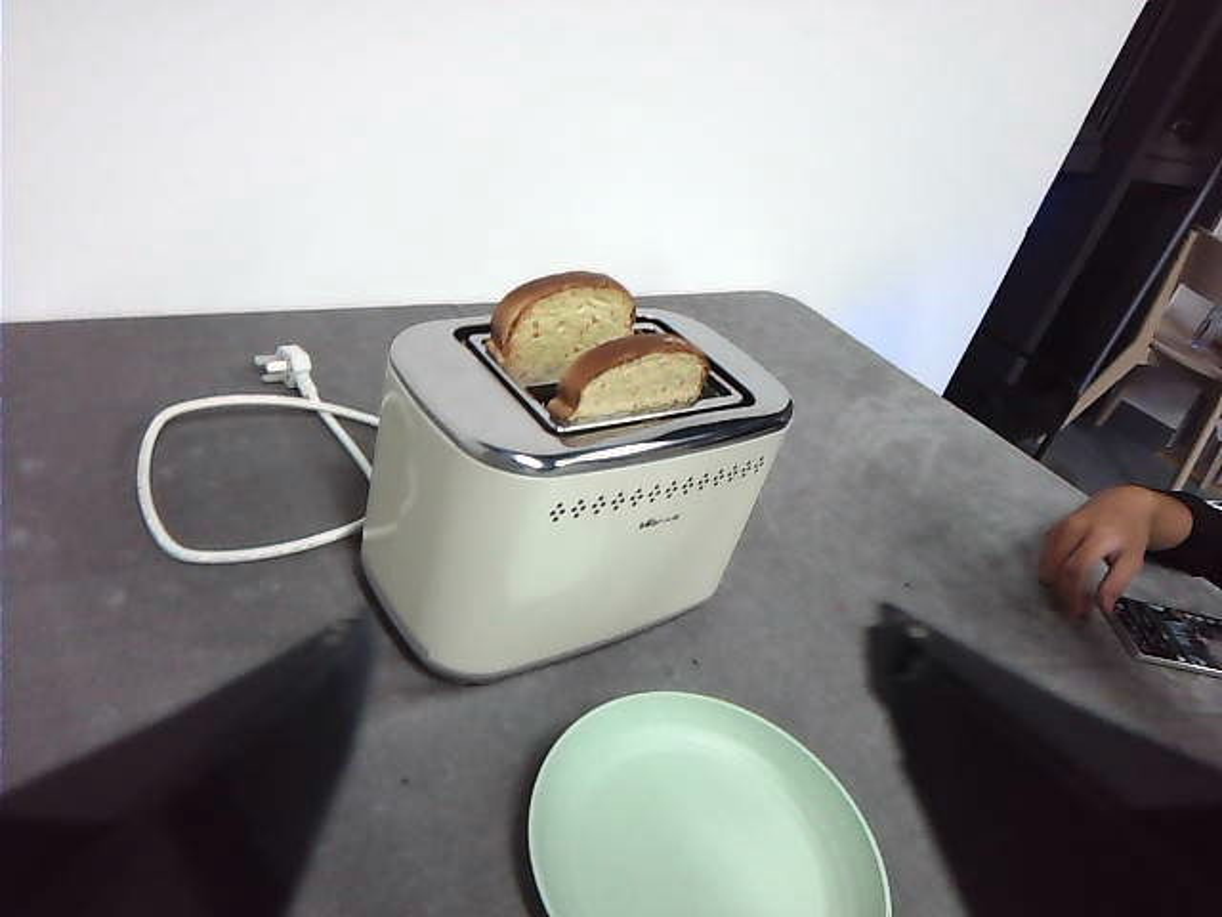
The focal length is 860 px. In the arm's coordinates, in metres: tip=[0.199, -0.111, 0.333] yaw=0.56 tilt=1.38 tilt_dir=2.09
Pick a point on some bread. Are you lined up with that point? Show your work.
Bread: at (558, 316)
Where the gripper would land if lowered vertically: below the image
Error right in the image ≈ -0.013 m
Error up in the image ≈ 0.391 m
Image right, in the arm's axes = (cos(yaw), sin(yaw)) = (cos(0.56), sin(0.56)) = (0.847, 0.531)
Image up, in the arm's axes = (-sin(yaw), cos(yaw)) = (-0.531, 0.847)
Move = error right × image right + error up × image up = -0.013 × (0.847, 0.531) + 0.391 × (-0.531, 0.847) = (-0.219, 0.324) m
Goal = tip + move = (0.199, -0.111) + (-0.219, 0.324) = (-0.020, 0.213) m
Length of the move = √((-0.219)² + 0.324²) = 0.391 m
Lined up (within 0.02 m)? 0.391 ≥ 0.02, so no
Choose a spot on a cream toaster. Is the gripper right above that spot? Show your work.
Cream toaster: at (531, 539)
Where the gripper would land if lowered vertically: below the image
Error right in the image ≈ -0.003 m
Error up in the image ≈ 0.273 m
Image right, in the arm's axes = (cos(yaw), sin(yaw)) = (cos(0.56), sin(0.56)) = (0.847, 0.531)
Image up, in the arm's axes = (-sin(yaw), cos(yaw)) = (-0.531, 0.847)
Move = error right × image right + error up × image up = -0.003 × (0.847, 0.531) + 0.273 × (-0.531, 0.847) = (-0.148, 0.230) m
Goal = tip + move = (0.199, -0.111) + (-0.148, 0.230) = (0.051, 0.119) m
Length of the move = √((-0.148)² + 0.230²) = 0.274 m
Lined up (within 0.02 m)? 0.274 ≥ 0.02, so no
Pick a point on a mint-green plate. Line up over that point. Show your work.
Mint-green plate: at (676, 807)
Where the gripper would land if lowered vertically: below the image
Error right in the image ≈ 0.111 m
Error up in the image ≈ 0.218 m
Image right, in the arm's axes = (cos(yaw), sin(yaw)) = (cos(0.56), sin(0.56)) = (0.847, 0.531)
Image up, in the arm's axes = (-sin(yaw), cos(yaw)) = (-0.531, 0.847)
Move = error right × image right + error up × image up = 0.111 × (0.847, 0.531) + 0.218 × (-0.531, 0.847) = (-0.022, 0.244) m
Goal = tip + move = (0.199, -0.111) + (-0.022, 0.244) = (0.177, 0.133) m
Length of the move = √((-0.022)² + 0.244²) = 0.245 m
Lined up to begin with (within 0.02 m)? 0.245 ≥ 0.02, so no
